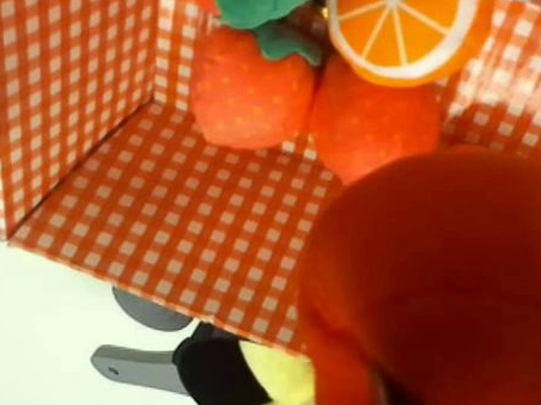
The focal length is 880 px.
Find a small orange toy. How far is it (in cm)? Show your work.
Position in the image: (256, 66)
Edge pixels: (191, 77), (312, 94)
Size in pixels = sqrt((312 - 191)^2 + (94 - 77)^2) = 122 px
Real size ≈ 4.7 cm
Depth = focal length * real size / size in pixels = 880 * 4.7 / 122 = 33.9 cm
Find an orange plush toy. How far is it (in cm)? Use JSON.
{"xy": [453, 269], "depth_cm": 15.4}
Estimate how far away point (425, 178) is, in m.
0.168
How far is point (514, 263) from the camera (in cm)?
15.5
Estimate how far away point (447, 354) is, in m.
0.145
